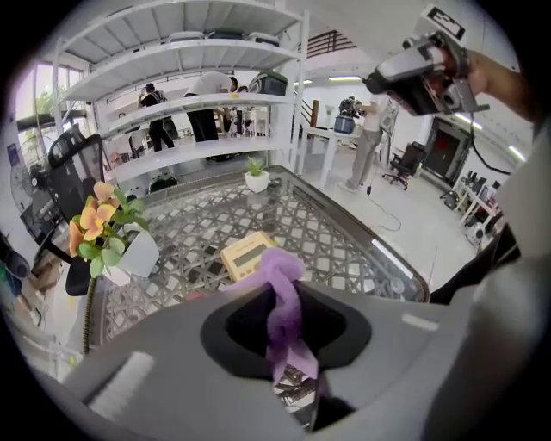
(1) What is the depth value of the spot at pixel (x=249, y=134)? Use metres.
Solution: 3.26
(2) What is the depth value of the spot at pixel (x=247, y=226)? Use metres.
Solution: 0.27
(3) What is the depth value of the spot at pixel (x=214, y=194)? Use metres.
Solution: 0.36
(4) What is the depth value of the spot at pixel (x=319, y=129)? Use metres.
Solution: 1.39
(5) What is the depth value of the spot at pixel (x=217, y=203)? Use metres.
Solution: 0.33
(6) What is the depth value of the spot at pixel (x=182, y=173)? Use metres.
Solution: 1.41
